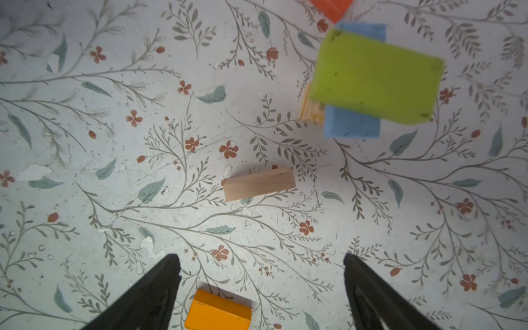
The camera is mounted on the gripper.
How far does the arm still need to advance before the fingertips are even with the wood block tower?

1.3 in

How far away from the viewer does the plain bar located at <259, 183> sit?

5.9 in

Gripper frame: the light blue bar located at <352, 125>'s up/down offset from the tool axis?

Up: 2.2 in

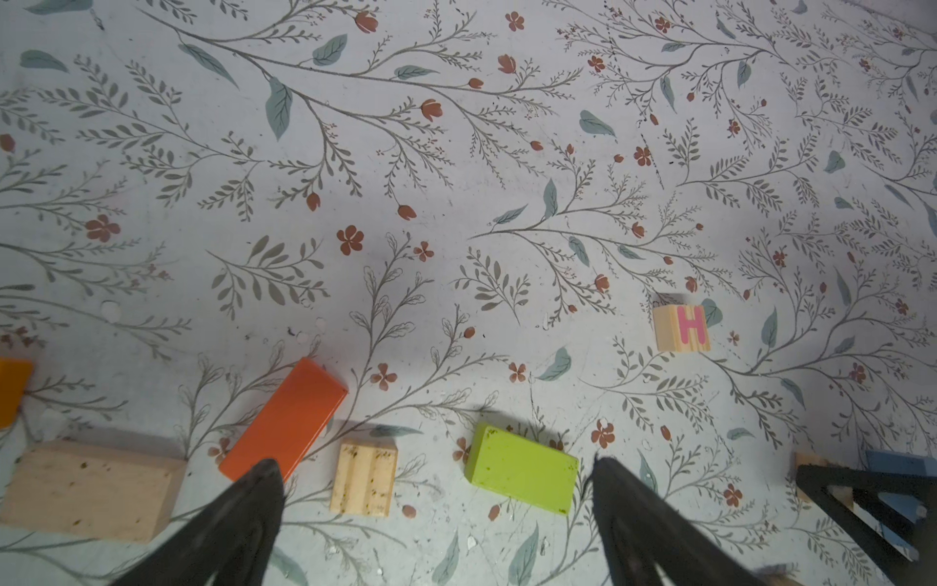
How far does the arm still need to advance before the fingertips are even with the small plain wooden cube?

1.9 in

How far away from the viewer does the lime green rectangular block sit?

7.2 in

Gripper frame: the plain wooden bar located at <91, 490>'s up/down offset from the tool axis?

Down: 2.0 in

